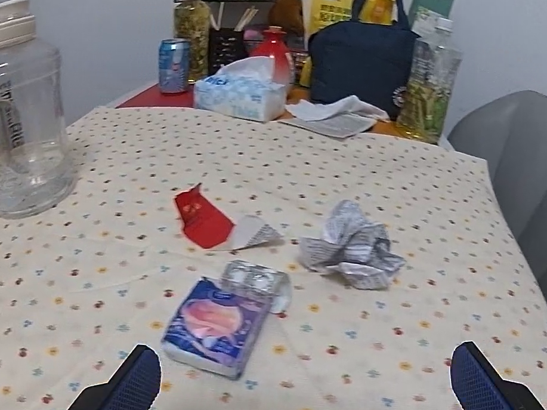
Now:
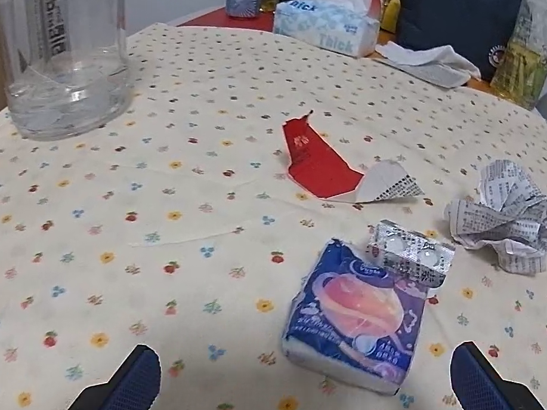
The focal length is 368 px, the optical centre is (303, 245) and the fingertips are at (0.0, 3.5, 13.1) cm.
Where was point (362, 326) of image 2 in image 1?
[208, 330]
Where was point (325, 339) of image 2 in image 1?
[184, 340]
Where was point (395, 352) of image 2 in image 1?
[229, 346]
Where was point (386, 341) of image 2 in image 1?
[223, 339]
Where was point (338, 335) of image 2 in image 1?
[192, 337]
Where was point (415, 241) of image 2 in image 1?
[253, 272]
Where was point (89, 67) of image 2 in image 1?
[41, 158]
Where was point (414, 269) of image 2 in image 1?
[251, 292]
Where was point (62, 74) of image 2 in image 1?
[22, 166]
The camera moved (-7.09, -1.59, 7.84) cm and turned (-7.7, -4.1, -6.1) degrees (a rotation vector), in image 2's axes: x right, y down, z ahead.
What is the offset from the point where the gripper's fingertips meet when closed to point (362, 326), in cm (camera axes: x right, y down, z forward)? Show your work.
In image 1: (208, 330)
Lens distortion: small
Corrected for the turn = (208, 330) rotated by (7.7, 4.1, 6.1) degrees = (232, 270)
Shift in x = 232 − 362 = -130 px
Pixels from centre = 232 − 303 = -71 px
Depth = (focal length × move right − pixels from centre × move ahead) / shift = (368 × (-7.09) − (-71) × 7.84) / (-130) = (-2609.12 − (-556.64)) / (-130) = -2052.48 / (-130) = 15.8 cm
Right of the camera = (x − centre x) × depth / focal length = (362 − 303) × 15.8 / 368 = 2.5 cm
Down from the camera = (y − centre y) × depth / focal length = (326 − 245) × 15.8 / 368 = 3.5 cm
From the fingertips = (right, down, depth) − fingertips = (2.5, 3.5, 15.8) − (0.0, 3.5, 13.1) = (2.5, 0.0, 2.7) cm
Between the fingers? no
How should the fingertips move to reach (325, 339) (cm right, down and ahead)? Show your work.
In image 1: (184, 340)
Lens distortion: too large to triangulate
Estimated depth ≈ 14.4 cm
Right of the camera = (x − centre x) × depth / focal length = (325 − 303) × 14.4 / 368 = 0.9 cm
Down from the camera = (y − centre y) × depth / focal length = (339 − 245) × 14.4 / 368 = 3.7 cm
From the fingertips = (right, down, depth) − fingertips = (0.9, 3.7, 14.4) − (0.0, 3.5, 13.1) = (0.9, 0.2, 1.3) cm
Between the fingers? maybe
